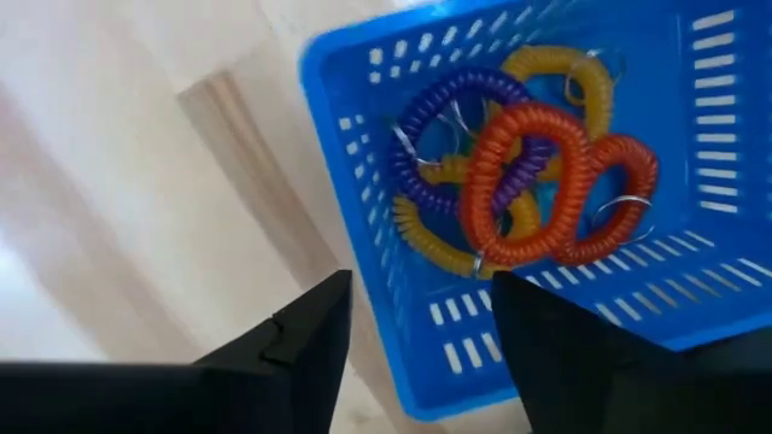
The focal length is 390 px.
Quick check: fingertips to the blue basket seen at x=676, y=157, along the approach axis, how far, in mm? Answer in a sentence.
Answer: Along where the gripper points, the separation between its tips and the blue basket seen at x=676, y=157 is 66mm.
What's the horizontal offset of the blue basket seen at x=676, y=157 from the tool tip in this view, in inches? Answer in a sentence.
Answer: Measured left/right from the fingertips, the blue basket seen at x=676, y=157 sits 4.4in right.
